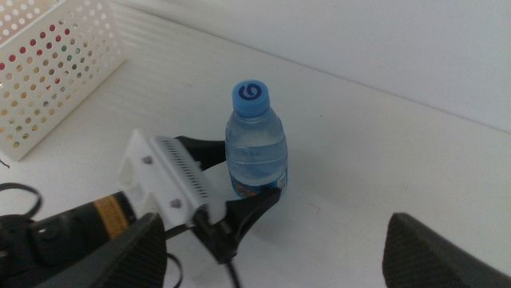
**Question:** i need the depth for the bottle at (255, 144)
[metres]
**Answer:** 0.322 metres

**Question:** Is the arm lined up on the bottle at (255, 144), give or take 0.023 metres?
**Answer:** No

